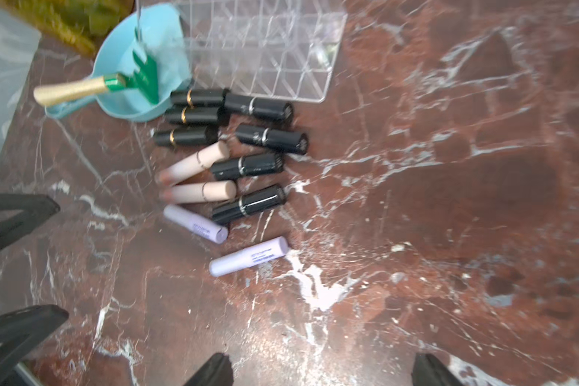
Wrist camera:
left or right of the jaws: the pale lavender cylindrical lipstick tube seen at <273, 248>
left
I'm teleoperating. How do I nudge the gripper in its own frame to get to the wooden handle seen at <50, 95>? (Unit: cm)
left by 34.1 cm; up by 7.9 cm; forward by 28.0 cm
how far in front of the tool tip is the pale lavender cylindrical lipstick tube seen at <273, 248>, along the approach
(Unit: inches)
5.1 in
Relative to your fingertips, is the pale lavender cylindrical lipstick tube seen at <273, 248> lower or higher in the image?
higher
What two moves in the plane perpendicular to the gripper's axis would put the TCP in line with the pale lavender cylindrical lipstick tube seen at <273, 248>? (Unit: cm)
left by 4.4 cm; down by 3.5 cm
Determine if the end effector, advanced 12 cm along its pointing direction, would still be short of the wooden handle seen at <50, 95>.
yes
